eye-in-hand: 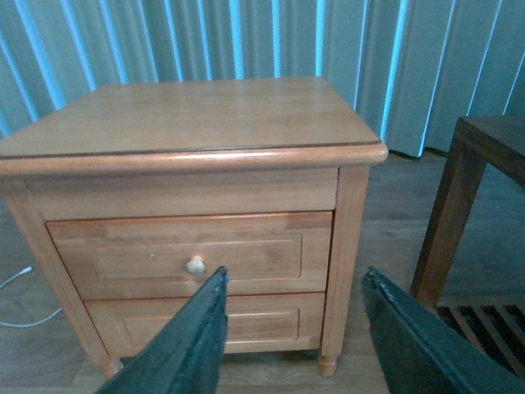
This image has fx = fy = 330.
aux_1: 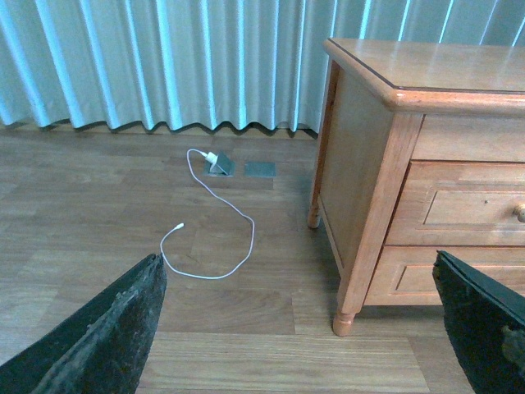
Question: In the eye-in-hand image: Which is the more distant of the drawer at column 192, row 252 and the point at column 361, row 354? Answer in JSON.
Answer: {"result": "point at column 361, row 354"}

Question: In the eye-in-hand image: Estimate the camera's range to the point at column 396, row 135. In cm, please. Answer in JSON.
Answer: {"result_cm": 149.7}

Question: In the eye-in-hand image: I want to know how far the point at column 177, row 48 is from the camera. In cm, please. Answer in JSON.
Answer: {"result_cm": 122.6}

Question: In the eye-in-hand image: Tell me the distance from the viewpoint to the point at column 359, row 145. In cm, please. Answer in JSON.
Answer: {"result_cm": 37.9}

